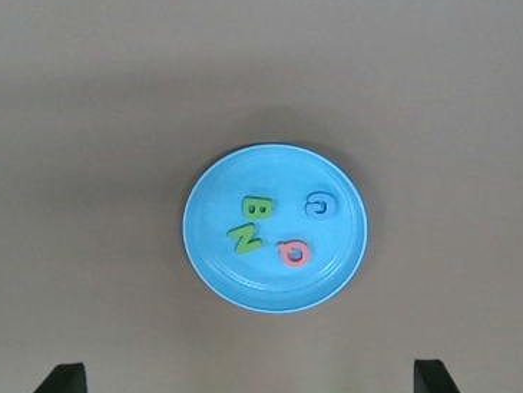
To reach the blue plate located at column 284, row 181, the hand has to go right.
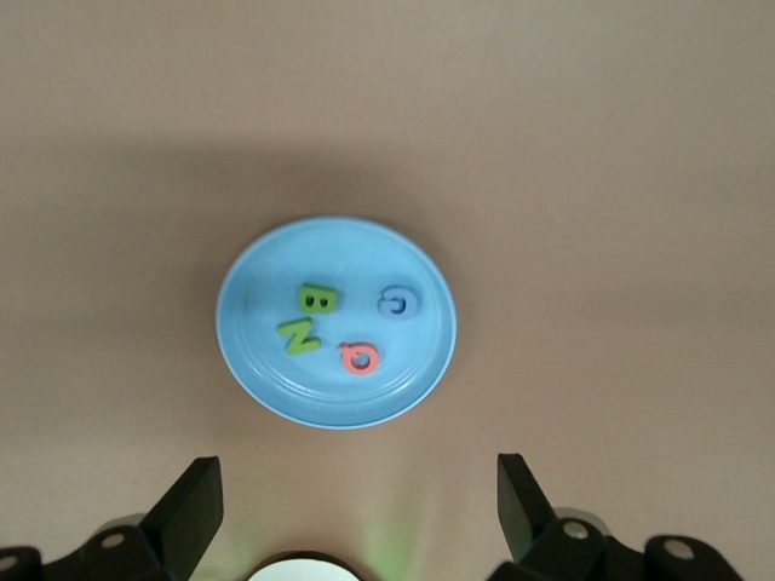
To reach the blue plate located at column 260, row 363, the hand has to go left.
